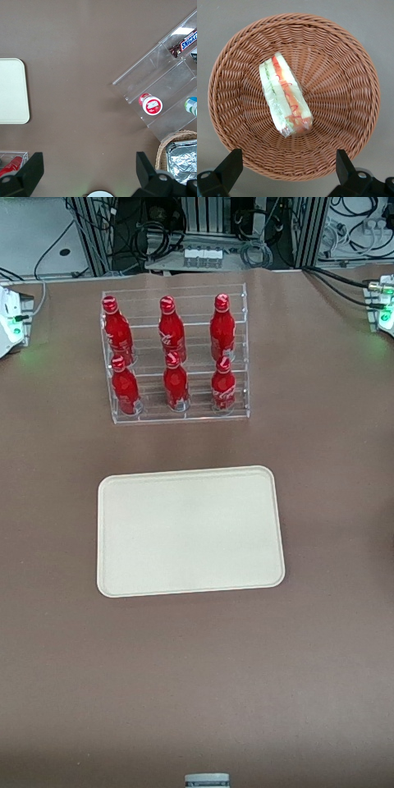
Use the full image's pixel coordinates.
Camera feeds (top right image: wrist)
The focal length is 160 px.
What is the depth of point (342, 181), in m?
0.12
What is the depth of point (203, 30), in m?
0.30
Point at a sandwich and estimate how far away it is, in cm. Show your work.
Pixel: (284, 96)
Opposite edges: (267, 102), (300, 88)
Size in the image = √((300 − 267)² + (102 − 88)²) = 36 px
Actual size ≈ 5.2 cm
Depth = focal length × actual size / size in the image = 160 × 5.2 / 36 = 23.1 cm
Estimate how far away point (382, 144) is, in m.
0.34
